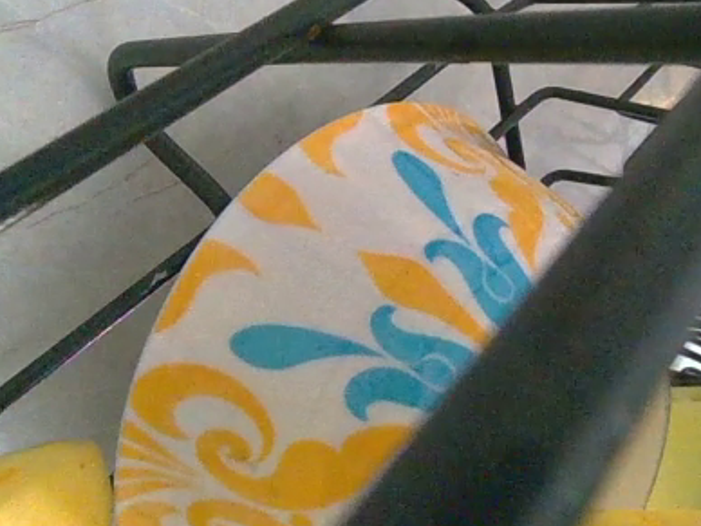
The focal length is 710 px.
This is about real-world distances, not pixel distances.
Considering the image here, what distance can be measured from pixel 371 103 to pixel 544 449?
0.14 meters

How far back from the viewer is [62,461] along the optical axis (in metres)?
0.09

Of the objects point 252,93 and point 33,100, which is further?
point 252,93

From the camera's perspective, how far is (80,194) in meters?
0.13

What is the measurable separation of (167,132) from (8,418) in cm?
5.7

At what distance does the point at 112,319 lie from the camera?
0.13m

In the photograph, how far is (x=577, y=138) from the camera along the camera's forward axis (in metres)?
0.25

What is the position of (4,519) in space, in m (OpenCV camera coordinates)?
(-0.035, 0.026, 0.079)

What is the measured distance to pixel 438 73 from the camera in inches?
7.37

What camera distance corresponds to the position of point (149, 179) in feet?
0.45

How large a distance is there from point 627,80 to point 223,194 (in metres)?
0.20

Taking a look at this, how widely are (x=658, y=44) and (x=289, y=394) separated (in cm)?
6.8

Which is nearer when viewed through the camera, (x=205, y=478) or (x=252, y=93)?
(x=205, y=478)

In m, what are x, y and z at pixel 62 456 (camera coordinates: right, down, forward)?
(-0.034, 0.023, 0.091)

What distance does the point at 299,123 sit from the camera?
15.9cm

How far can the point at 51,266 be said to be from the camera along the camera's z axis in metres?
0.13
